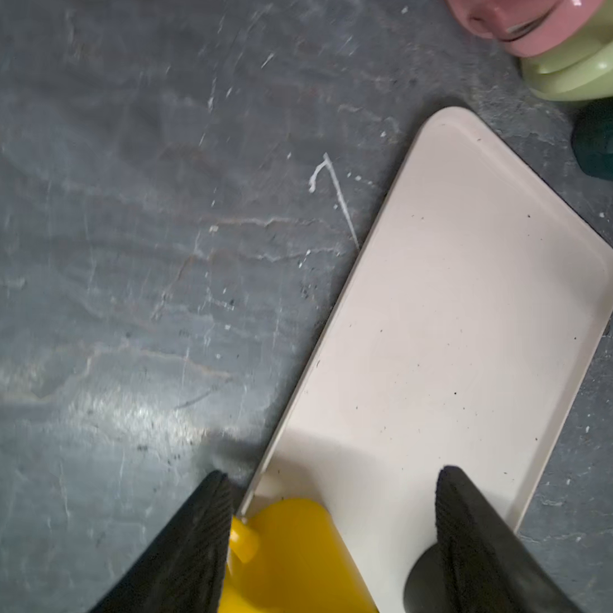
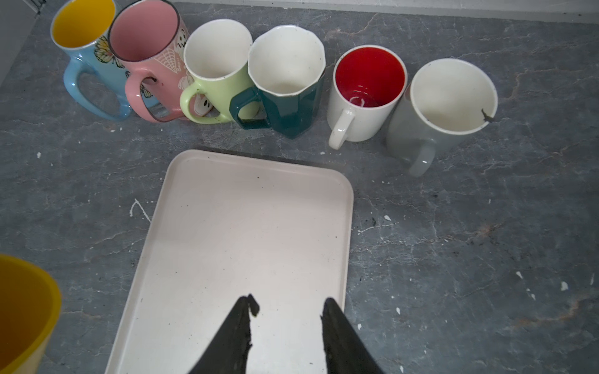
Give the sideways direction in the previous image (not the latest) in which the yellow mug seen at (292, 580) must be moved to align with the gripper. right
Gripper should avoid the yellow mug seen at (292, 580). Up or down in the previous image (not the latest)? up
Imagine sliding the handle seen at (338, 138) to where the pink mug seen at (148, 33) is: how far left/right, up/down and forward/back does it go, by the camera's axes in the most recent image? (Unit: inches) left by 9.5, up by 5.2 and forward by 0.7
